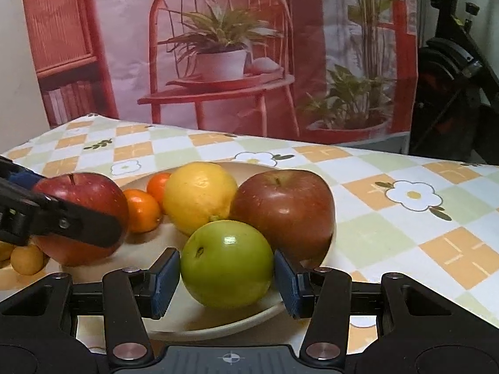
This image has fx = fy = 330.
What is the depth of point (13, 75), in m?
1.01
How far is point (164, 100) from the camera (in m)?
0.90
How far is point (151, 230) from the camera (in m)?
0.26
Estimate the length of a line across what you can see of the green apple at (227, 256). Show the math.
Real size ≈ 3.9 cm
Opposite edges: (227, 219), (227, 309)
Size in pixels = 309 - 219 = 90 px
